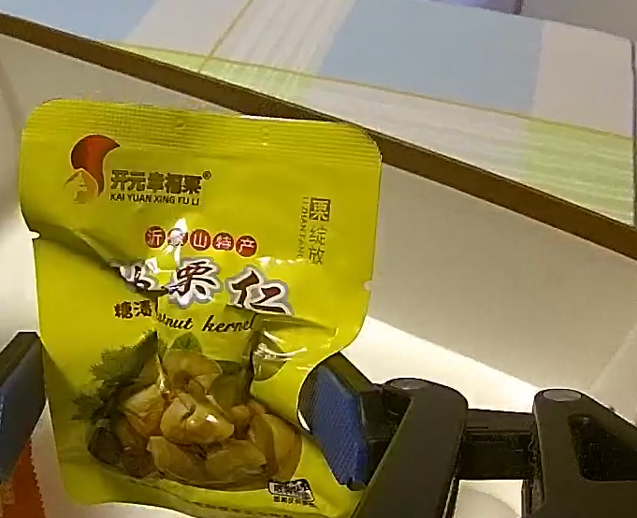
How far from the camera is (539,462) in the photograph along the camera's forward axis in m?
0.08

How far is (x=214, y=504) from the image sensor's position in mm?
141

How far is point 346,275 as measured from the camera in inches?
5.50

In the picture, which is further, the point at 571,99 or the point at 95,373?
the point at 571,99

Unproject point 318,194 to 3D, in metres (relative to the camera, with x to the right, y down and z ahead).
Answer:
(0.000, -0.013, 0.139)

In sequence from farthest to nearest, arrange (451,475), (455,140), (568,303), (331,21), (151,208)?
(331,21) → (455,140) → (568,303) → (151,208) → (451,475)

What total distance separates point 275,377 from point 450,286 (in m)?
0.17

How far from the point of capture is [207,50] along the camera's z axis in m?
0.47

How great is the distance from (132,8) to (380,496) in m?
0.50

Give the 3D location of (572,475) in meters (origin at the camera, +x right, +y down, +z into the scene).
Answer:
(0.031, 0.026, 0.076)

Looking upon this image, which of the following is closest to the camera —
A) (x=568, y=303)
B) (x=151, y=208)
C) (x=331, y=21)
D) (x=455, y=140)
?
(x=151, y=208)

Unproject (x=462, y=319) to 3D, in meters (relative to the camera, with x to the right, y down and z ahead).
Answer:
(0.064, 0.027, 0.307)

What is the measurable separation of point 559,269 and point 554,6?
2.912ft

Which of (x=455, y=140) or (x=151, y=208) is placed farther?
(x=455, y=140)

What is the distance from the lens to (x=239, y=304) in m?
0.14

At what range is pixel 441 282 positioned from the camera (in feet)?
0.97

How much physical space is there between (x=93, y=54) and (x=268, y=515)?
0.23 meters

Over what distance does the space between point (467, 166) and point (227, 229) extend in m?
0.13

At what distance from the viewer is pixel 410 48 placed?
1.570 ft

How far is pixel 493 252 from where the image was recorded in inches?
10.46

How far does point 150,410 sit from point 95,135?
0.06 metres

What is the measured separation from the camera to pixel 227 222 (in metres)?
0.14

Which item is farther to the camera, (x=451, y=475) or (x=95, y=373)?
(x=95, y=373)
